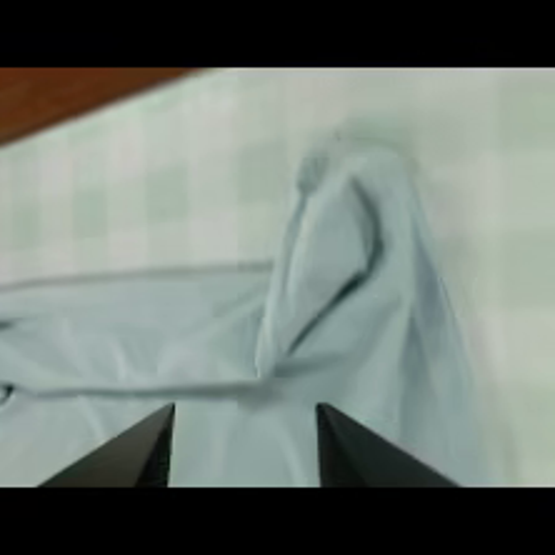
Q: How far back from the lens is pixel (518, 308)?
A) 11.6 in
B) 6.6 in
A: A
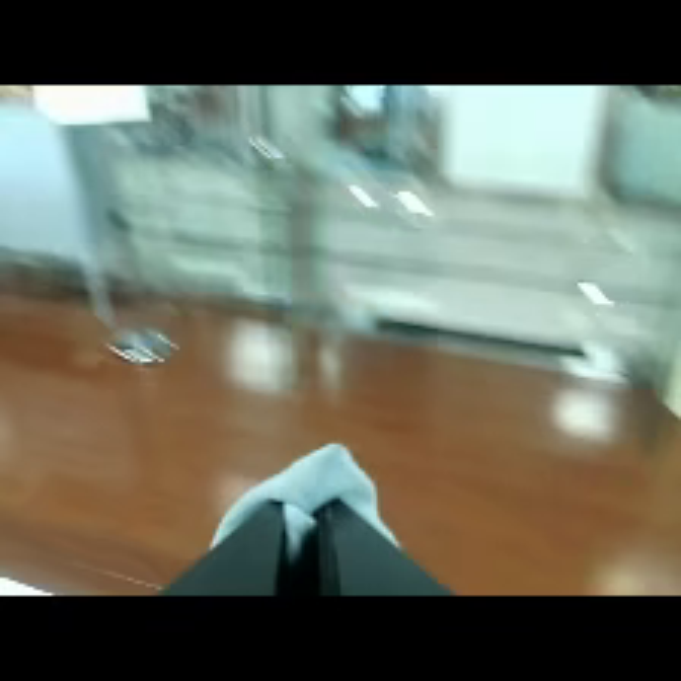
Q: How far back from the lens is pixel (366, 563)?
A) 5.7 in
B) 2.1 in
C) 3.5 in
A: A
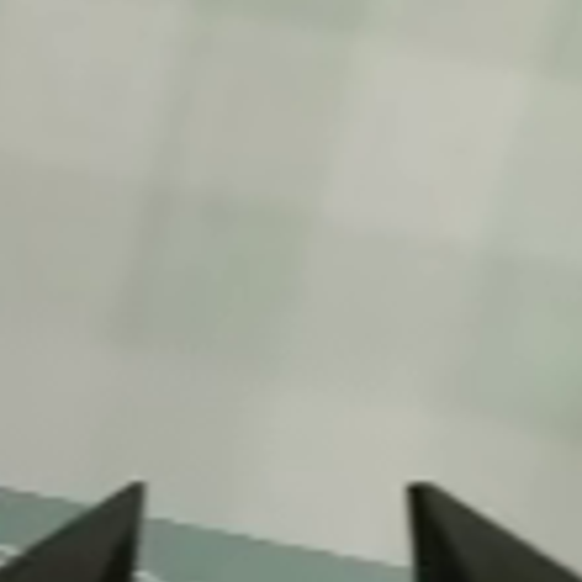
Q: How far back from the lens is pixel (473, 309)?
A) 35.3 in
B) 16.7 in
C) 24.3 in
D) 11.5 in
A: D
